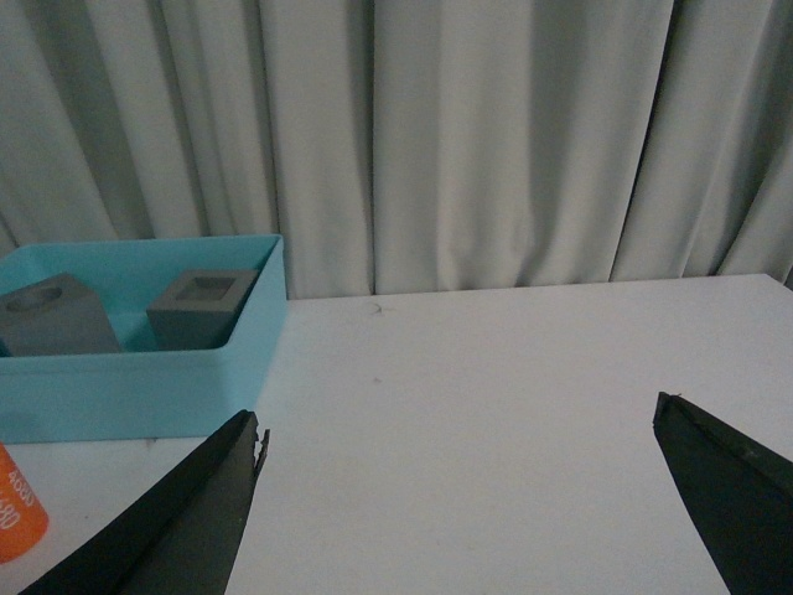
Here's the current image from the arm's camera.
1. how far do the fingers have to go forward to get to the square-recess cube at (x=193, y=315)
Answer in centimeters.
33.8
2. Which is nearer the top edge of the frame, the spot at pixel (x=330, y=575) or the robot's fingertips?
the robot's fingertips
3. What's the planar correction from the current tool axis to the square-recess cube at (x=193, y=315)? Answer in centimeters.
left: 21.0, down: 18.4
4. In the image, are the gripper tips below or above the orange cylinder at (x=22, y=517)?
above
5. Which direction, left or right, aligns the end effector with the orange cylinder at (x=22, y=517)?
left
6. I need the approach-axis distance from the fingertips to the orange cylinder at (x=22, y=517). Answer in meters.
0.148
